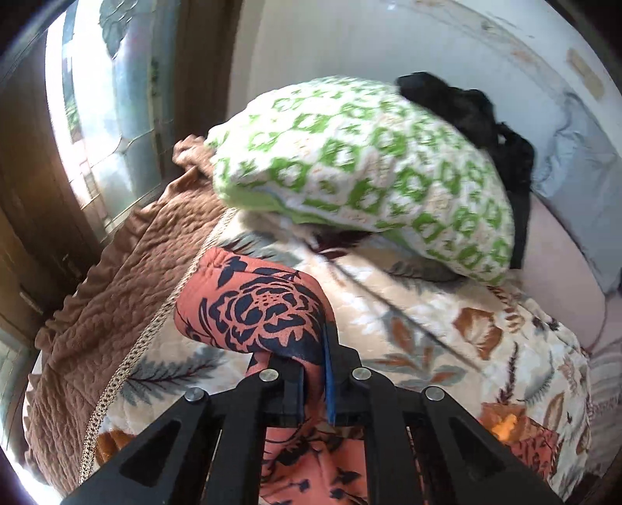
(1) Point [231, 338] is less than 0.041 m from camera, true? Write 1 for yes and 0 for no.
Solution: 0
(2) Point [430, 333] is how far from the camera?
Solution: 0.304 m
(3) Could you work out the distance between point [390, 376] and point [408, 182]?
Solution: 0.238 m
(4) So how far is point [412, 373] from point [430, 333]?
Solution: 0.070 m
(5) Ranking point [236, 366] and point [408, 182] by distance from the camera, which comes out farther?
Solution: Point [408, 182]
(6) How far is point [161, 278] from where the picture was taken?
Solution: 0.249 m
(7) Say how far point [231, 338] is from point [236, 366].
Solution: 0.151 m
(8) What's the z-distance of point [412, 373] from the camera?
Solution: 0.266 m
